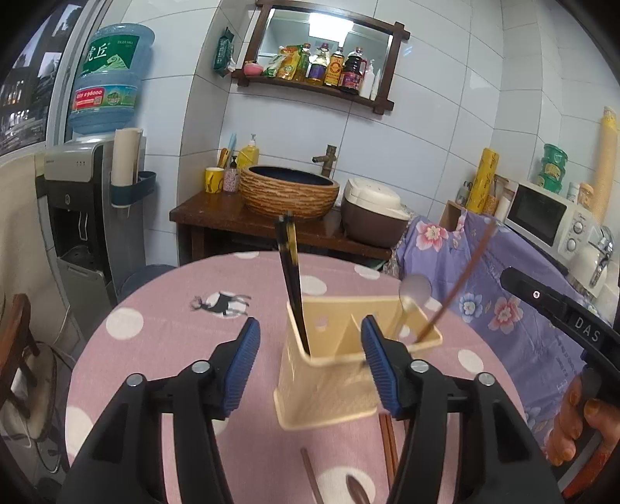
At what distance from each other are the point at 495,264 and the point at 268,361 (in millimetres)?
972

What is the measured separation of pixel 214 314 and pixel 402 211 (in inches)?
25.30

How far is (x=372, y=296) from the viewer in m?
0.52

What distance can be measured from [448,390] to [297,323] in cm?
14.6

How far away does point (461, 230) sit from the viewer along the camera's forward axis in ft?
3.27

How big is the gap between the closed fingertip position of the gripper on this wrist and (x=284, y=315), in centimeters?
28.9

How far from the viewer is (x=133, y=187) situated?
53.0cm

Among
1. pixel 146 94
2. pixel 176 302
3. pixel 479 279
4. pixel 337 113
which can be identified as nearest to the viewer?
pixel 176 302

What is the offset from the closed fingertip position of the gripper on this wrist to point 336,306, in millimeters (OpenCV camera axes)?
(24, 9, 93)

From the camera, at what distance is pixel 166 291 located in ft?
1.24

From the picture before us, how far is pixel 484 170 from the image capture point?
89.7 cm

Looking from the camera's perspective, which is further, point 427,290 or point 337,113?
point 337,113

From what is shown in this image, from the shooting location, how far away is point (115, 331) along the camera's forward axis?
262 millimetres

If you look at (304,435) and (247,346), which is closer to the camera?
(247,346)

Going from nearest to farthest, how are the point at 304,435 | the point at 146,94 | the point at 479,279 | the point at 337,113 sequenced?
the point at 304,435 < the point at 146,94 < the point at 479,279 < the point at 337,113

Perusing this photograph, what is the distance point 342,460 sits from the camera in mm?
199

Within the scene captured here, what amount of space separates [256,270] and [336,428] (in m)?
0.36

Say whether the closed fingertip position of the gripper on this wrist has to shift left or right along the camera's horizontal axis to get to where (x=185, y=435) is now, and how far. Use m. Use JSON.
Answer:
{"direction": "left", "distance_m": 0.035}

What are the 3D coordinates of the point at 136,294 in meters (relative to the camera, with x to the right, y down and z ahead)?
(-0.316, 0.063, 0.344)

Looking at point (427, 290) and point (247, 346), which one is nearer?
point (247, 346)

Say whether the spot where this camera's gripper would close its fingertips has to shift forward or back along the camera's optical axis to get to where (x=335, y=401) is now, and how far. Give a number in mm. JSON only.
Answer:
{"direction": "forward", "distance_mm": 72}

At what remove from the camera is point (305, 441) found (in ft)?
0.71

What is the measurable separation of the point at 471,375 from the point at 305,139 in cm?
110.4

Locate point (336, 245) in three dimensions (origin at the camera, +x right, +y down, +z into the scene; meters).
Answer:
(0.085, -0.046, 0.778)

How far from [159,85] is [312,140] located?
739mm

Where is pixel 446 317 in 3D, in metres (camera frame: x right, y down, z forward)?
(0.330, 0.140, 0.498)

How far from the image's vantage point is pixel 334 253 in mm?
833
